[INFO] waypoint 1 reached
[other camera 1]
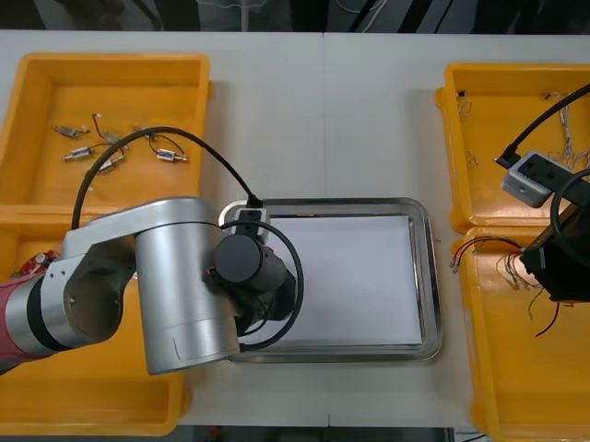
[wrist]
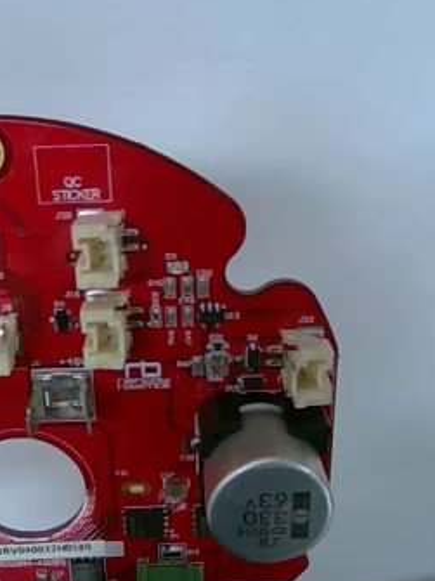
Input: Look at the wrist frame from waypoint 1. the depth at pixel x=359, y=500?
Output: 189 mm.
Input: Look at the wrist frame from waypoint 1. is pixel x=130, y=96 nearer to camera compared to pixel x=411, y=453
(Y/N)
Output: Y.
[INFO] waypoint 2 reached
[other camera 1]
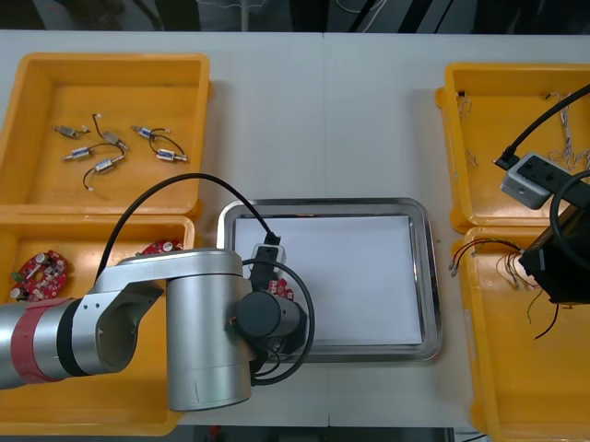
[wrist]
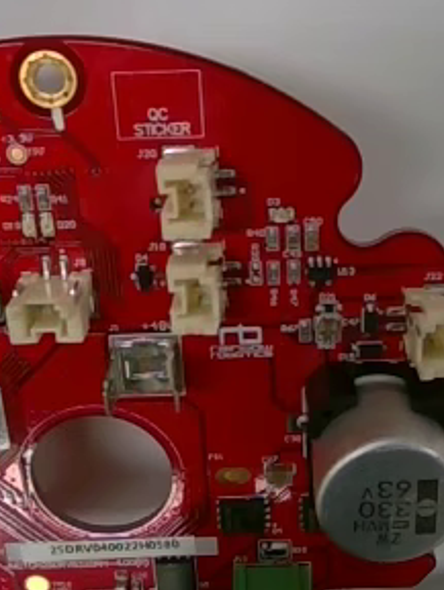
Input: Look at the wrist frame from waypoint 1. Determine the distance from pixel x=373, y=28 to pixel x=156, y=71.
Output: 49 mm.
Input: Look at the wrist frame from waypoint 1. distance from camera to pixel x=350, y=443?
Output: 182 mm.
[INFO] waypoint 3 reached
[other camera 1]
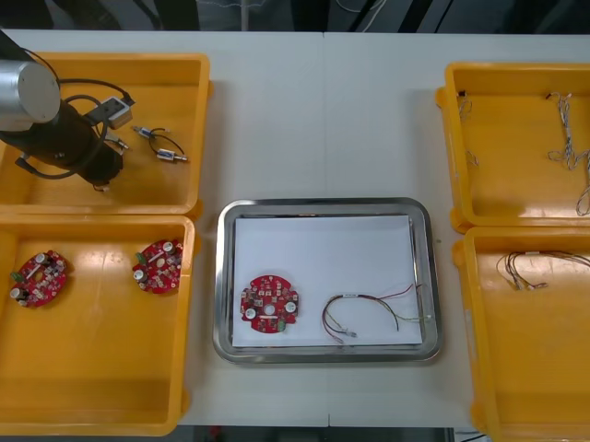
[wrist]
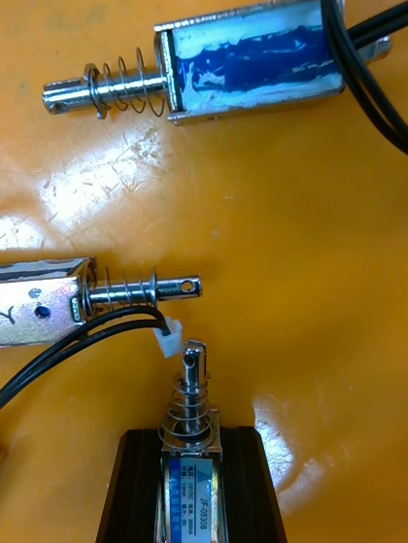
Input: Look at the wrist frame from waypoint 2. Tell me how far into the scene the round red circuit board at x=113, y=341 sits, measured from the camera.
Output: 102 mm.
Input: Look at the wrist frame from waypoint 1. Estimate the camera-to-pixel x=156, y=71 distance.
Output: 146 mm.
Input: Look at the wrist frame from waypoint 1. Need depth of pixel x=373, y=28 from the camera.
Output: 154 mm.
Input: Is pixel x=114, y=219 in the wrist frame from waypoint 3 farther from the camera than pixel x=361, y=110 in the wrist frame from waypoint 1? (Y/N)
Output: N.
